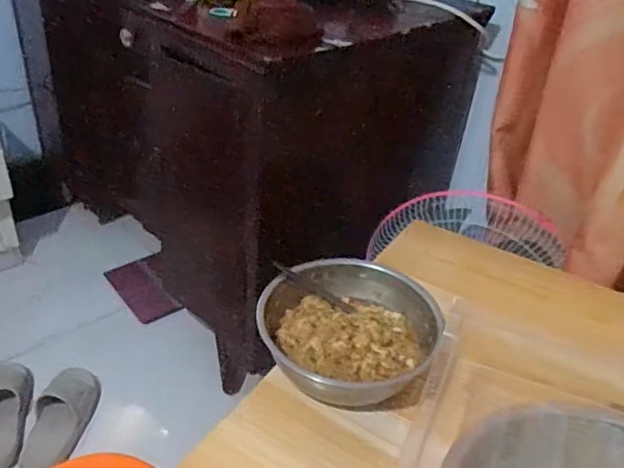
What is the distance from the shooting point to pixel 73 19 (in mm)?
1489

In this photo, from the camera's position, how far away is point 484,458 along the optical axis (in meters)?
0.536

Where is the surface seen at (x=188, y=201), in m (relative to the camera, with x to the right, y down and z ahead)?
(-0.292, -0.075, 1.342)

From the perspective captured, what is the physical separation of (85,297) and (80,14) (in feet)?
2.757

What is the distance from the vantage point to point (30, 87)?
1.775 meters

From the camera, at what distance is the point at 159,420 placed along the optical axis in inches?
73.35

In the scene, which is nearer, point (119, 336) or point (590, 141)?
point (590, 141)

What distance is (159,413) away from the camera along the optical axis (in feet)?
6.122

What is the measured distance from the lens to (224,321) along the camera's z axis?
1.296m

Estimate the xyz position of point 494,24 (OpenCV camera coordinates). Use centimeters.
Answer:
(37.6, -43.6, 126.9)

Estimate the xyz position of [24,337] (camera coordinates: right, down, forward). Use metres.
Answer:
(-0.846, 0.303, 1.621)

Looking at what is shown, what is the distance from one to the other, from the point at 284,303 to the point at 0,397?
82.5cm

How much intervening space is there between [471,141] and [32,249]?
1260mm

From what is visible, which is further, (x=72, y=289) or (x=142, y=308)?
(x=72, y=289)

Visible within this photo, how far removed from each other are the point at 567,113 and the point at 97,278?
4.502ft

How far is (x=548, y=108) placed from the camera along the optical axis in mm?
1086

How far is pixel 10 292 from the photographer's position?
5.405ft

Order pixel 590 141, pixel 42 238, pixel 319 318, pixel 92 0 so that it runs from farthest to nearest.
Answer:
pixel 42 238 → pixel 92 0 → pixel 590 141 → pixel 319 318

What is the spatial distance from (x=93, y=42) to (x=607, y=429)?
1.439 meters

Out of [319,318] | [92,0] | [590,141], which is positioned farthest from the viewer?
[92,0]

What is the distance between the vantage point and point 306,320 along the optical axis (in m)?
0.773

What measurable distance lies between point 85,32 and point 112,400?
111.9cm

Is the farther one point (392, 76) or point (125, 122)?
point (125, 122)
